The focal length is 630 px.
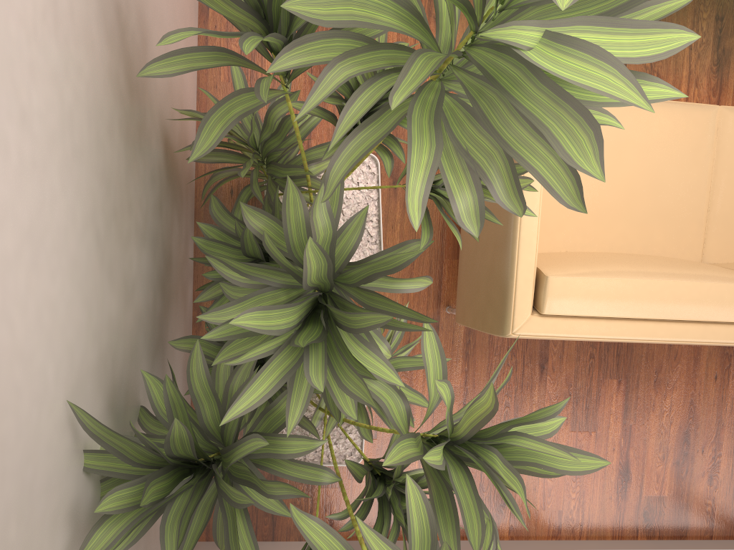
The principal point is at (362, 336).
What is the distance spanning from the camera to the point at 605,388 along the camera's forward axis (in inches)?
112

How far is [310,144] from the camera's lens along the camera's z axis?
2.59 metres

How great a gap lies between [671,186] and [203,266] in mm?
1836

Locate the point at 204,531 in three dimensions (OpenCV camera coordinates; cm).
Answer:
(-68, 84, 271)

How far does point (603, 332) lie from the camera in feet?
6.46

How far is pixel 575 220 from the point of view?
2322 millimetres

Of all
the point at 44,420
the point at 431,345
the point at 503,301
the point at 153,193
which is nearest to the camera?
the point at 44,420

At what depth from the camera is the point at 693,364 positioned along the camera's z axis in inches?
113

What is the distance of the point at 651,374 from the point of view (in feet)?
9.38

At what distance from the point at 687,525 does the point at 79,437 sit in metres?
2.78

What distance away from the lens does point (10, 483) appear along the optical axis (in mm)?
932

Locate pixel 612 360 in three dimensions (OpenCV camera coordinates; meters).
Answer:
(1.12, 0.11, 2.83)

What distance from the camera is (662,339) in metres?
2.00

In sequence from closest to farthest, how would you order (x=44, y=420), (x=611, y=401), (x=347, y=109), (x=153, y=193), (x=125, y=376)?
1. (x=347, y=109)
2. (x=44, y=420)
3. (x=125, y=376)
4. (x=153, y=193)
5. (x=611, y=401)

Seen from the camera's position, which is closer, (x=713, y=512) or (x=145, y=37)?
(x=145, y=37)

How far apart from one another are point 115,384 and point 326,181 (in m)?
0.72

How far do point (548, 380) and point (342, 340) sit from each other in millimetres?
1743

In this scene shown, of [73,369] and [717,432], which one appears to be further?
[717,432]

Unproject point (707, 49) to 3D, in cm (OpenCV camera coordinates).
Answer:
(149, -124, 273)

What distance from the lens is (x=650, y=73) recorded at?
2.71 m

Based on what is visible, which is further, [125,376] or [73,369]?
[125,376]

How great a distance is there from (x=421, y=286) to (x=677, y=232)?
1252 millimetres

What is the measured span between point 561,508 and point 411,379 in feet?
3.04
